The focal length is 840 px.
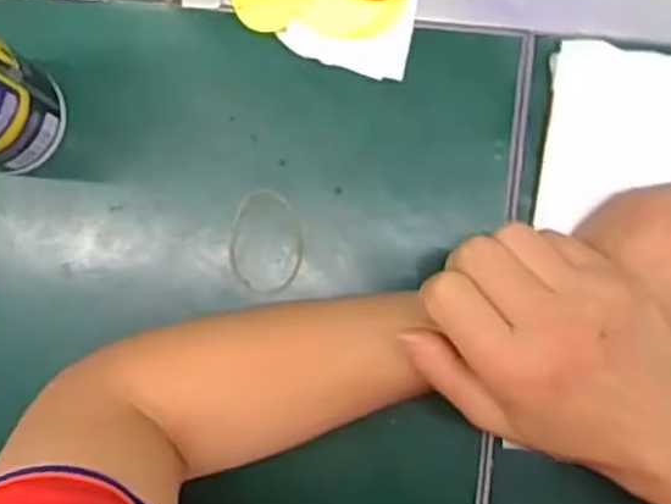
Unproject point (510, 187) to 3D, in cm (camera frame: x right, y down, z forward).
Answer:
(9.3, -3.5, 46.1)

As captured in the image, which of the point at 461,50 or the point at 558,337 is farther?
the point at 461,50

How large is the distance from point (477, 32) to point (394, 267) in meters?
0.137

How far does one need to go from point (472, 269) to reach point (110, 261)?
8.31 inches

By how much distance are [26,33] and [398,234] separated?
0.243 meters

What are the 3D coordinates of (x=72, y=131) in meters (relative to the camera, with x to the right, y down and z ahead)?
(-0.152, -0.070, 0.475)

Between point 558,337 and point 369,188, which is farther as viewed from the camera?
point 369,188

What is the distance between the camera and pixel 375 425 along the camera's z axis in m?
0.455

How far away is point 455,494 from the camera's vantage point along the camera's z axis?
1.478 feet

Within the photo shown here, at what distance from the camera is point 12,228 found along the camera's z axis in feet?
1.538

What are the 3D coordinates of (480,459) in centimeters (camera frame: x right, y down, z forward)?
(7.5, 10.8, 45.1)

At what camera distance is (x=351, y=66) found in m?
0.465

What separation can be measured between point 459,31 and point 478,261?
0.532 feet

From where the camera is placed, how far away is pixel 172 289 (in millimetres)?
467

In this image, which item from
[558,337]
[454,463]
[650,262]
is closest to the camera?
[558,337]

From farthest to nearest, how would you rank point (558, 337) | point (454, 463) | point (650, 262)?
point (454, 463) → point (650, 262) → point (558, 337)

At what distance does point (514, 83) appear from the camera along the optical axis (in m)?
0.464

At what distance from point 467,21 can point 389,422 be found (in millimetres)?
223

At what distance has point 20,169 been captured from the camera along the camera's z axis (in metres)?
0.453

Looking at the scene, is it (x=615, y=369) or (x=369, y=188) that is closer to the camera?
(x=615, y=369)

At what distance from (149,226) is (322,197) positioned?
0.326ft

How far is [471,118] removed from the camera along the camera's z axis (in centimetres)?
46.2

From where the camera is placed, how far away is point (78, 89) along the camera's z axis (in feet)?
1.558
